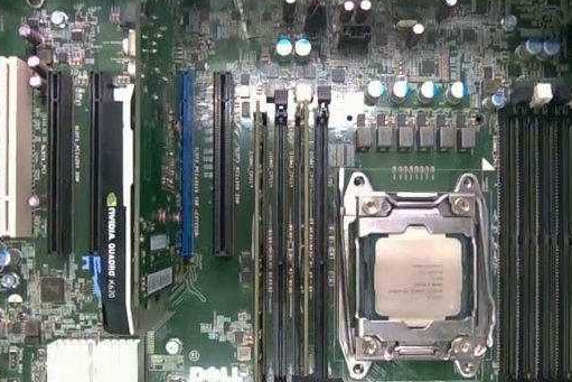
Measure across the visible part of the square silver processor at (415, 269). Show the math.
True size ≈ 8.3 cm
Endpoints: (415, 193), (415, 360)
Size in pixels = 360 − 193 = 167 px
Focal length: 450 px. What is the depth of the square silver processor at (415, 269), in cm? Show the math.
Distance from the camera = focal length × true size / size in pixels = 450 × 8.3 / 167 = 22.4 cm
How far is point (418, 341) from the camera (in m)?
0.219
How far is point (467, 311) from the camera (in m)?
0.220
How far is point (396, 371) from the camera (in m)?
0.224
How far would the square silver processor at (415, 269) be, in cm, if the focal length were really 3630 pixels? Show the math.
Distance from the camera = focal length × true size / size in pixels = 3630 × 8.3 / 167 = 180.4 cm
